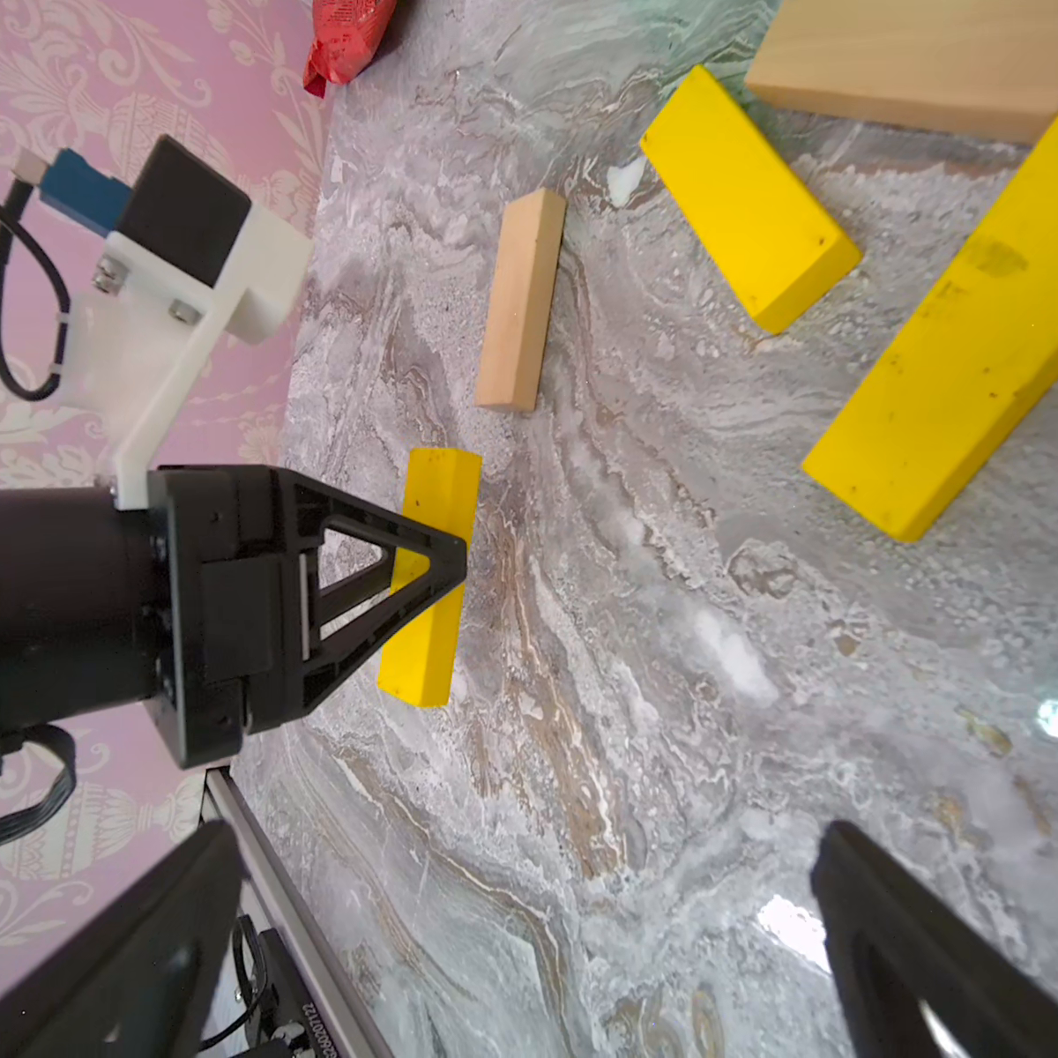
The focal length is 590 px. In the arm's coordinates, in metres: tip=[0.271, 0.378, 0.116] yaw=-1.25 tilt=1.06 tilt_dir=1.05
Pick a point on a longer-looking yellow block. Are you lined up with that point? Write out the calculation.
Longer-looking yellow block: at (1027, 313)
Going straight down, the gripper lands at: (816, 787)
Error right in the picture: about 0.063 m
Error up in the picture: about 0.096 m
Picture right, in the arm's axes = (cos(yaw), sin(yaw)) = (cos(-1.25), sin(-1.25)) = (0.315, -0.949)
Picture up, in the arm's axes = (-sin(yaw), cos(yaw)) = (0.949, 0.315)
Move = error right * picture right + error up * picture up = 0.063 * (0.315, -0.949) + 0.096 * (0.949, 0.315) = (0.111, -0.030) m
Goal = tip + move = (0.271, 0.378) + (0.111, -0.030) = (0.382, 0.348) m
Distance to move = sqrt(0.111^2 + (-0.030)^2) = 0.115 m
Lined up (within 0.02 m)? 0.115 >= 0.02, so no
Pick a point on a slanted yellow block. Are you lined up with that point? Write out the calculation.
Slanted yellow block: at (749, 197)
Going straight down, the gripper lands at: (816, 787)
Error right in the picture: about 0.006 m (measured parallel to the ground, though from here the point appears left of the landing spot)
Error up in the picture: about 0.159 m
Picture right, in the arm's axes = (cos(yaw), sin(yaw)) = (cos(-1.25), sin(-1.25)) = (0.315, -0.949)
Picture up, in the arm's axes = (-sin(yaw), cos(yaw)) = (0.949, 0.315)
Move = error right * picture right + error up * picture up = 0.006 * (0.315, -0.949) + 0.159 * (0.949, 0.315) = (0.153, 0.044) m
Goal = tip + move = (0.271, 0.378) + (0.153, 0.044) = (0.424, 0.422) m
Distance to move = sqrt(0.153^2 + 0.044^2) = 0.159 m
Lined up (within 0.02 m)? 0.159 >= 0.02, so no
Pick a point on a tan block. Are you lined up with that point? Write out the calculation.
Tan block: at (944, 55)
Going straight down, the gripper lands at: (816, 787)
Error right in the picture: about 0.058 m
Error up in the picture: about 0.164 m
Picture right, in the arm's axes = (cos(yaw), sin(yaw)) = (cos(-1.25), sin(-1.25)) = (0.315, -0.949)
Picture up, in the arm's axes = (-sin(yaw), cos(yaw)) = (0.949, 0.315)
Move = error right * picture right + error up * picture up = 0.058 * (0.315, -0.949) + 0.164 * (0.949, 0.315) = (0.174, -0.003) m
Goal = tip + move = (0.271, 0.378) + (0.174, -0.003) = (0.445, 0.375) m
Distance to move = sqrt(0.174^2 + (-0.003)^2) = 0.174 m
Lined up (within 0.02 m)? 0.174 >= 0.02, so no
